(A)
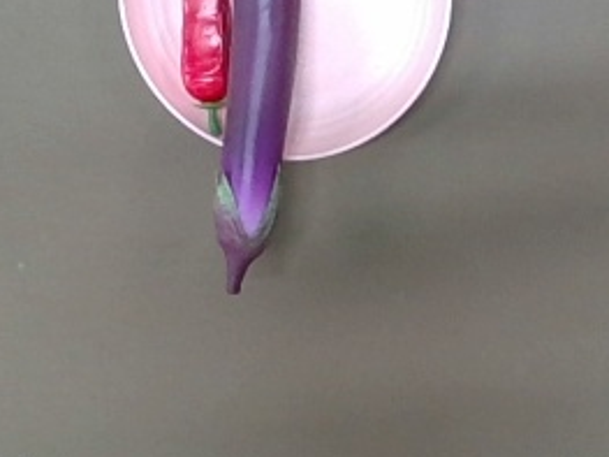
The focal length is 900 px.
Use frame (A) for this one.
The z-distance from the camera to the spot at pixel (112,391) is 64.1 cm.
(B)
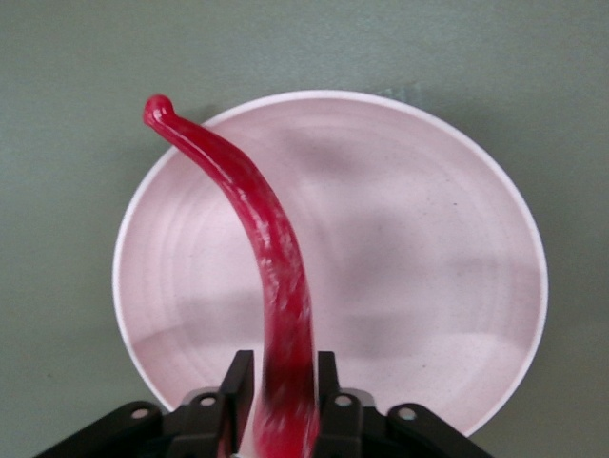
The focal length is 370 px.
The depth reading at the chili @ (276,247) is 13.8 cm.
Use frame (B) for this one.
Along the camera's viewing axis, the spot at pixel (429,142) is 15.3 cm out.
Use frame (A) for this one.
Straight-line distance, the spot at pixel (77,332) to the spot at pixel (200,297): 9.1 cm.
